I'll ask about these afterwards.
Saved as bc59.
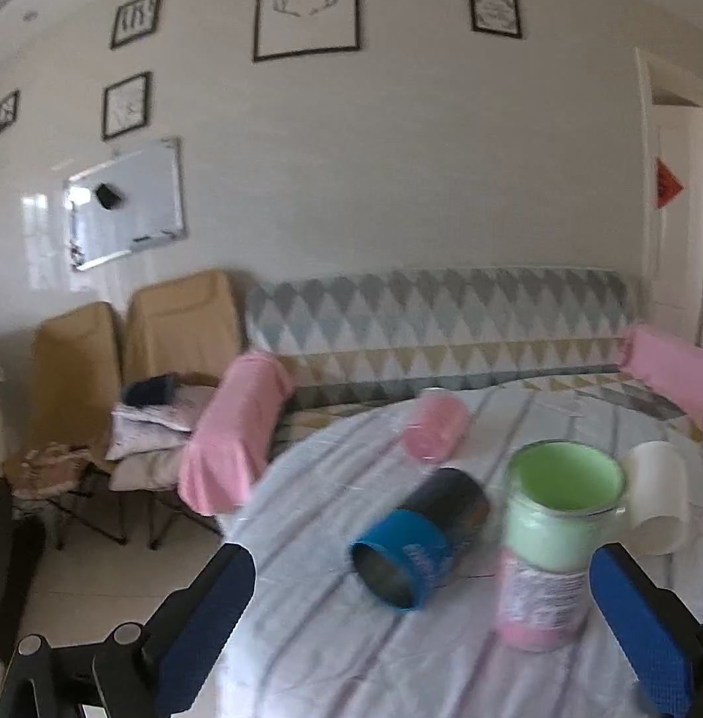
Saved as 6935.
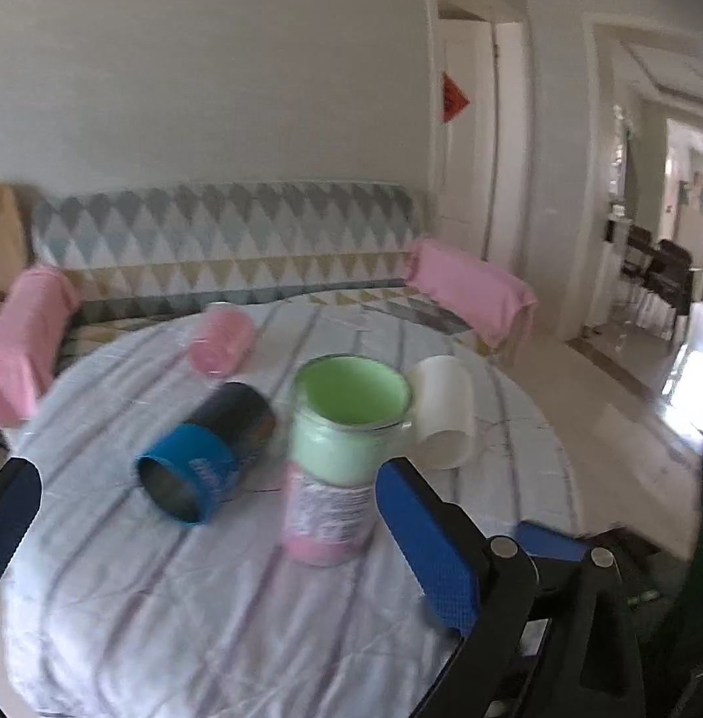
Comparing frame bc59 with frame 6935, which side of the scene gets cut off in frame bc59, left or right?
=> right
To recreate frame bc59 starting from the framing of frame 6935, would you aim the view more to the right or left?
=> left
